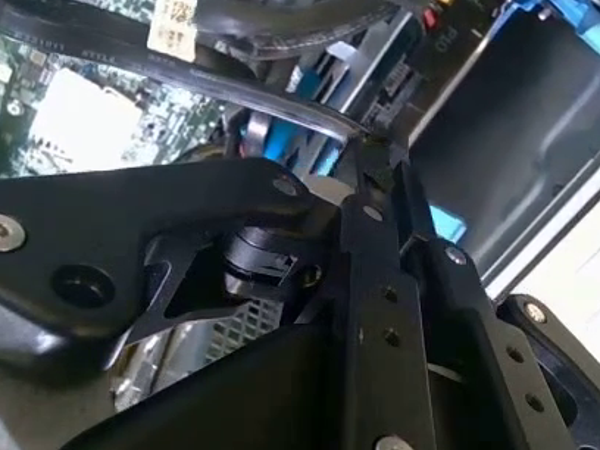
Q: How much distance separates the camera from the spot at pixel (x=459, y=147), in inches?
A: 10in
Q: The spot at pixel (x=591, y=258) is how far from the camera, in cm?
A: 37cm
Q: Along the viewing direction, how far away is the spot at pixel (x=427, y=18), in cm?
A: 15cm
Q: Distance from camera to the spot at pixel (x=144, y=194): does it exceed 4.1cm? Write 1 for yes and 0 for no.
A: 1
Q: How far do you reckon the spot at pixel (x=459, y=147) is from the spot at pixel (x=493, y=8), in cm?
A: 10cm
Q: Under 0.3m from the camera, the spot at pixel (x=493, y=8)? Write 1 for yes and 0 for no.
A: 1
